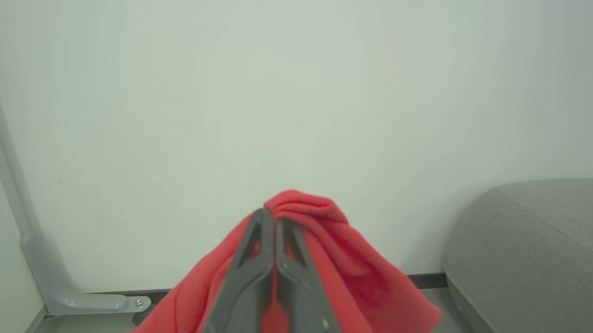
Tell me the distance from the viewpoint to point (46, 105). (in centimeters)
53.9
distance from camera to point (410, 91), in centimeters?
64.9
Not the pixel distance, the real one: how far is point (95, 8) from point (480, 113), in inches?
28.4
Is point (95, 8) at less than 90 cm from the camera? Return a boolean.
True
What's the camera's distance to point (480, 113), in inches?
27.2
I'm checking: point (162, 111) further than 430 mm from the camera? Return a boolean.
True
